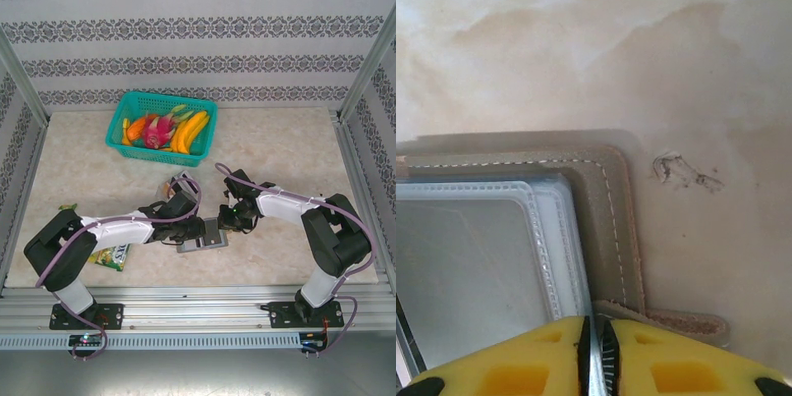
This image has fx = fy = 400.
Which vertical way does the arm shift, in its camera's picture, to aim straight at the small scuff at <685, 173>?

Up.

How far to the left or right of where the gripper is pointing is the small scuff at <685, 173>? (in centimetres)

1.7 cm to the right.

